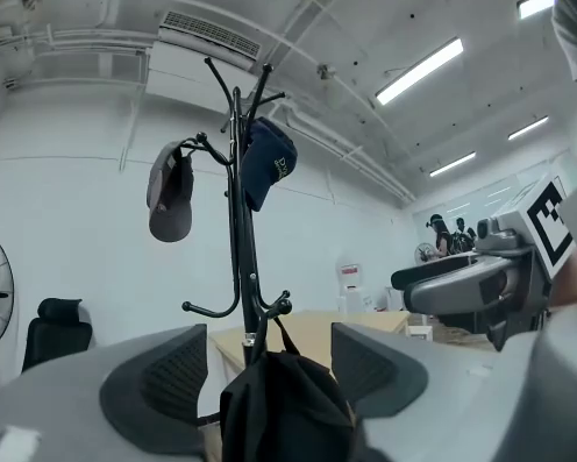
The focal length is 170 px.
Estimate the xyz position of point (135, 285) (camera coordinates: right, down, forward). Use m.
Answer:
(-1.000, 0.353, 0.866)

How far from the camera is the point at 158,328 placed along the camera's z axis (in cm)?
87.0

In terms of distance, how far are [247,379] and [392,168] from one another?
4.981m

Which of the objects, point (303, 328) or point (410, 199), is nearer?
point (303, 328)

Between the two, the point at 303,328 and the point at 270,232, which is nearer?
the point at 303,328

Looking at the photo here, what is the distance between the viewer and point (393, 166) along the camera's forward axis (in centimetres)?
403.7

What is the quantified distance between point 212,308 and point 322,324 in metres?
0.806

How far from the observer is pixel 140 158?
3.593ft

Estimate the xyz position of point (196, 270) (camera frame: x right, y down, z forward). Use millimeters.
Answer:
(-683, 291, 1166)

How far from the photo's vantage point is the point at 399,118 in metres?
2.823

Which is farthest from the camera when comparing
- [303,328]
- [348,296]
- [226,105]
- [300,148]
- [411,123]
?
[411,123]

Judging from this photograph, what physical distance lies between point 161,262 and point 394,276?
4.332 ft

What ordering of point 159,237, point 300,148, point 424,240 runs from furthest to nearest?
point 424,240, point 300,148, point 159,237

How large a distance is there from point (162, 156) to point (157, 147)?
4.306 ft

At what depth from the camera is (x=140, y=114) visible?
3.777ft

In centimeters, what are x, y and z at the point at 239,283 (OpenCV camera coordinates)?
(-9.7, 10.4, 32.7)

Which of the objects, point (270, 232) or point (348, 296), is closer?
point (270, 232)

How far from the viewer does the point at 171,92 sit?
1.181 metres

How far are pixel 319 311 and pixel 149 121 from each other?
241.9 centimetres

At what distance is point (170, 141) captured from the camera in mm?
1308

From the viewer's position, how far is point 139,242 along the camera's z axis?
3.150ft

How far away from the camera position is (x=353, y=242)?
2.640 m

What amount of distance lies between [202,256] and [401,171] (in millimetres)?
5212
